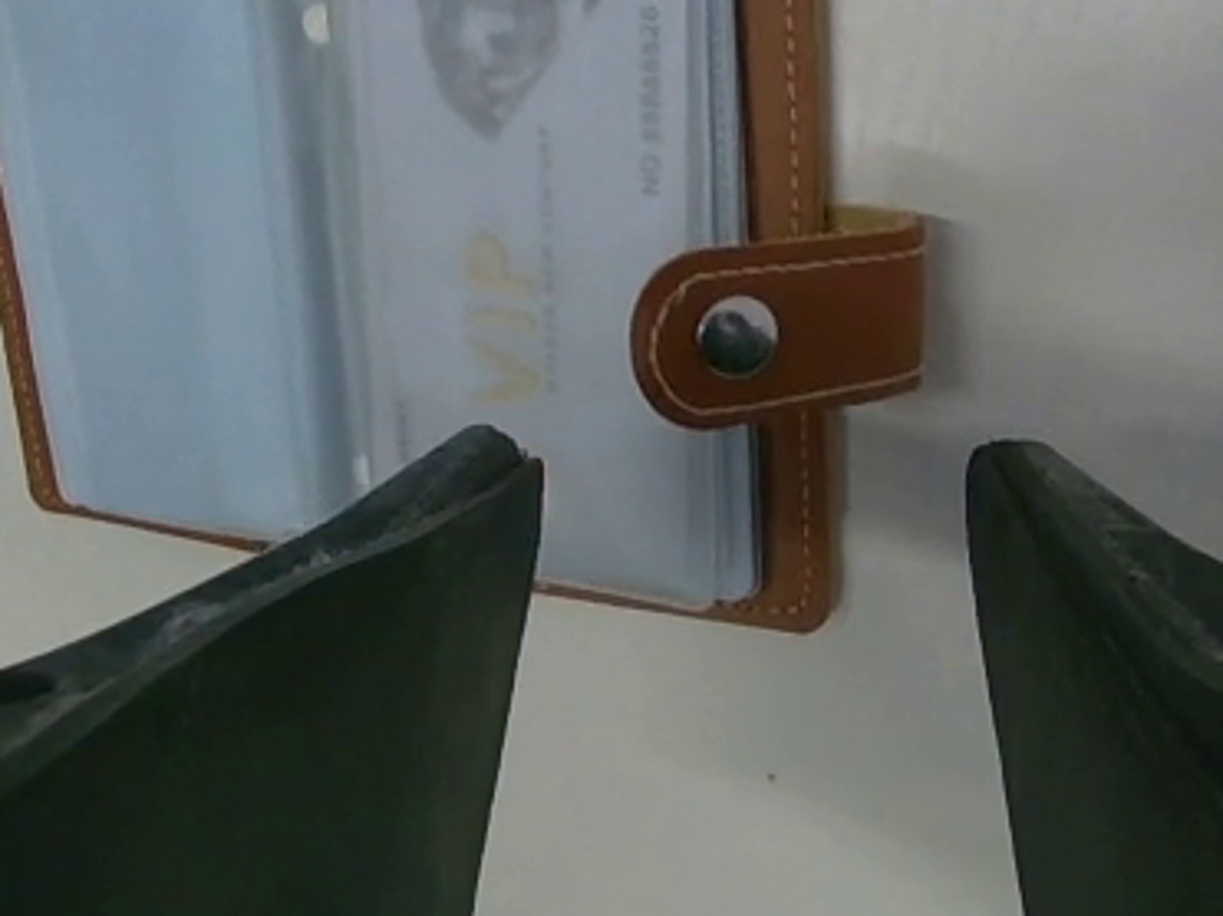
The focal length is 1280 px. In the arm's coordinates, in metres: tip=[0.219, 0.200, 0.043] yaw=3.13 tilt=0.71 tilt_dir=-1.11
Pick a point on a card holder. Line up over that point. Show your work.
Card holder: at (173, 215)
Going straight down, the gripper lands at: (777, 431)
Offset right in the image ~ -0.114 m
Offset up in the image ~ 0.014 m
Image right, in the arm's axes = (cos(yaw), sin(yaw)) = (cos(3.13), sin(3.13)) = (-1.000, 0.012)
Image up, in the arm's axes = (-sin(yaw), cos(yaw)) = (-0.012, -1.000)
Move = offset right * image right + offset up * image up = -0.114 * (-1.000, 0.012) + 0.014 * (-0.012, -1.000) = (0.114, -0.015) m
Goal = tip + move = (0.219, 0.200) + (0.114, -0.015) = (0.333, 0.185) m
Distance to move = sqrt(0.114**2 + (-0.015)**2) = 0.115 m
Already lined up (within 0.02 m)? 0.115 >= 0.02, so no
